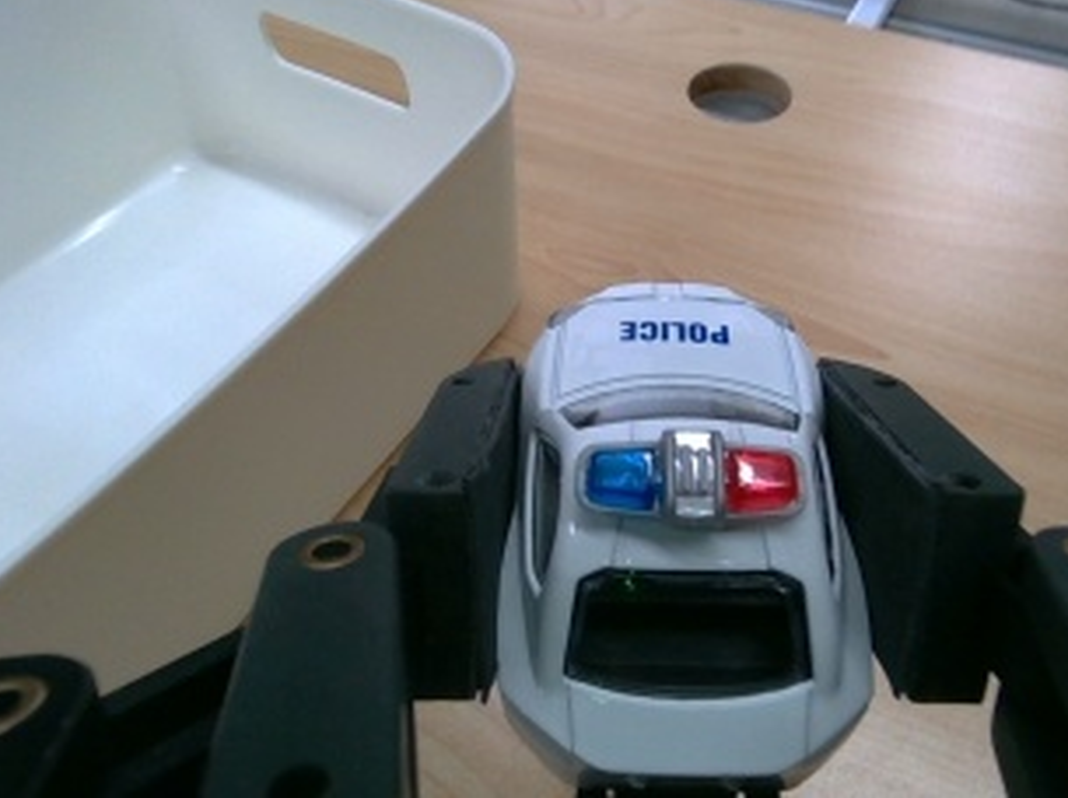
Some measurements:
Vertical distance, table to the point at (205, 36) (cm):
5.7
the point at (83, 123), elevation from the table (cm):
3.8
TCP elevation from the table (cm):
11.8
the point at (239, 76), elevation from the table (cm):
4.4
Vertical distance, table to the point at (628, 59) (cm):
0.0
